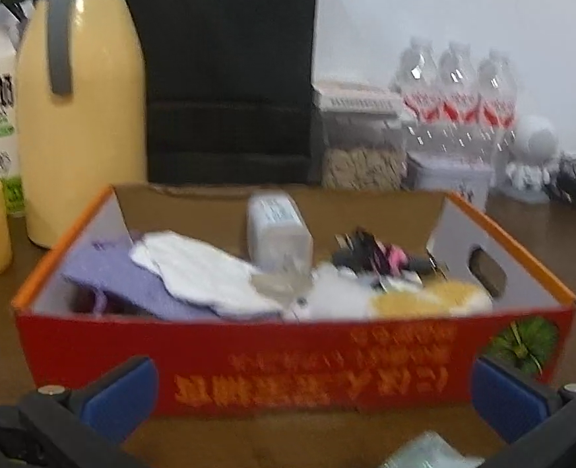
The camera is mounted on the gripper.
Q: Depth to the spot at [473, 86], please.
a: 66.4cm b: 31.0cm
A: a: 66.4cm
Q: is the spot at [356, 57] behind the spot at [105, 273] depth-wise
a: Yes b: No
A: a: Yes
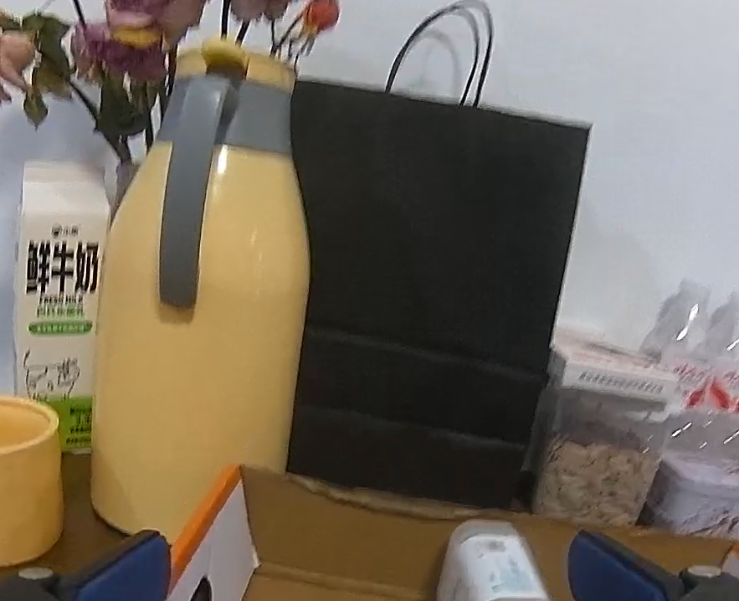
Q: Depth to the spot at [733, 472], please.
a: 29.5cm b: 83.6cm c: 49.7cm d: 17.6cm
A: c: 49.7cm
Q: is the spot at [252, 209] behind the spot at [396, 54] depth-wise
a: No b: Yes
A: a: No
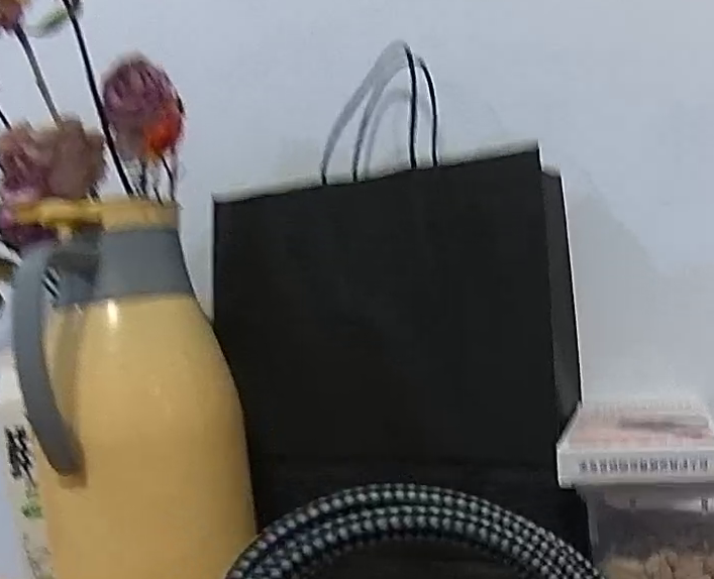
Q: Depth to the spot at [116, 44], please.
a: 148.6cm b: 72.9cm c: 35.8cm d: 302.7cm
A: b: 72.9cm
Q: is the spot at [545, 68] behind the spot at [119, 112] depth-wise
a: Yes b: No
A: a: Yes
